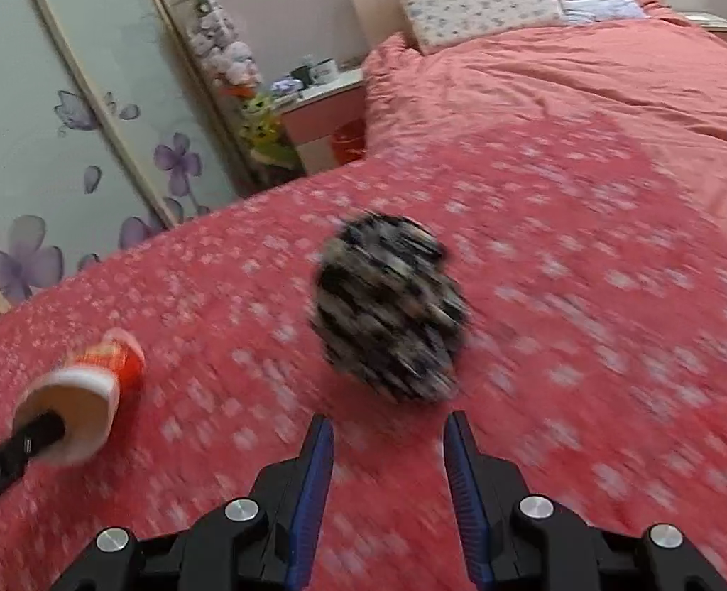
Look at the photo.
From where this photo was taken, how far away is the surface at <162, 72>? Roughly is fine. 169 centimetres
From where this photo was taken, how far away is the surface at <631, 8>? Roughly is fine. 137 centimetres
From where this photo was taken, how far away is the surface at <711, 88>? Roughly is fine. 80 centimetres
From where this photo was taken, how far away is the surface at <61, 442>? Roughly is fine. 18 centimetres
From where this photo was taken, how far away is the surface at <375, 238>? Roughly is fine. 18 centimetres
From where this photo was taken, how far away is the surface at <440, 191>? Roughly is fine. 29 centimetres
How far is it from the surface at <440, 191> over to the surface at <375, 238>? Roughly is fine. 14 centimetres
